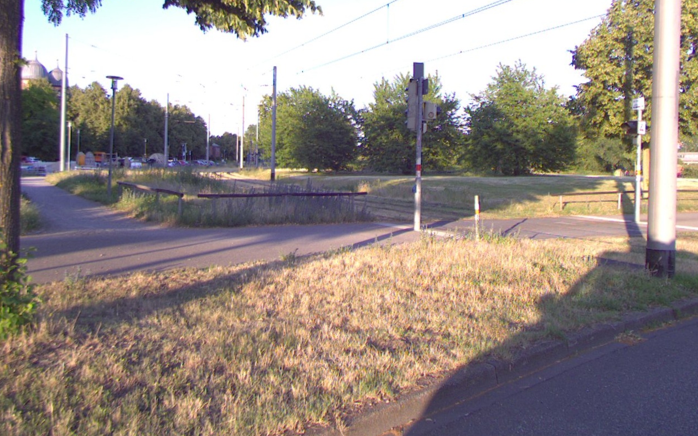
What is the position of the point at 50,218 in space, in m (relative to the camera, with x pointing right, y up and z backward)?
(-6.73, -0.02, -12.12)

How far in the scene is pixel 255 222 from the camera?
12747 millimetres

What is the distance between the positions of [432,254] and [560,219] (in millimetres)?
9655

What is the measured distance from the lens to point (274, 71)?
42.4 m

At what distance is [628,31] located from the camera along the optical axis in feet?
67.5

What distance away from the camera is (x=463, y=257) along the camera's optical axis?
829cm

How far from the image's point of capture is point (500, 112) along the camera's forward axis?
47.8m

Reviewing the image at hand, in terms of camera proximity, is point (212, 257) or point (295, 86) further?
point (295, 86)

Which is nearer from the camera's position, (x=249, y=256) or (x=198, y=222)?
(x=249, y=256)

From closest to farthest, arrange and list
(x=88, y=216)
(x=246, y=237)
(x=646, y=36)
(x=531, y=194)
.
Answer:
(x=246, y=237) → (x=88, y=216) → (x=646, y=36) → (x=531, y=194)

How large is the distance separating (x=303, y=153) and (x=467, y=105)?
15.7 m

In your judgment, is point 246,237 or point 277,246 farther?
point 246,237

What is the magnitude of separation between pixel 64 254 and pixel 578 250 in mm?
8384

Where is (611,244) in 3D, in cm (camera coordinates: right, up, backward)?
(540, -50, -1170)

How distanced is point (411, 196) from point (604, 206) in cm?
824

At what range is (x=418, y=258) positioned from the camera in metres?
8.21

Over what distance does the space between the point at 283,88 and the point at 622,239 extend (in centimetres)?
4437

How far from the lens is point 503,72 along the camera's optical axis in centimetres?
4937

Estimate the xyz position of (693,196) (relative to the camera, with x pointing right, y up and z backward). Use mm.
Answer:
(14389, 912, -23729)

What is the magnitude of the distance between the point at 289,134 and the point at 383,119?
10066mm

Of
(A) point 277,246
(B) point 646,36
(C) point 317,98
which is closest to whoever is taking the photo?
(A) point 277,246

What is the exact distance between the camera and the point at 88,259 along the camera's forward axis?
25.6 feet

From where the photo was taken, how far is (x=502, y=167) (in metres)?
48.2
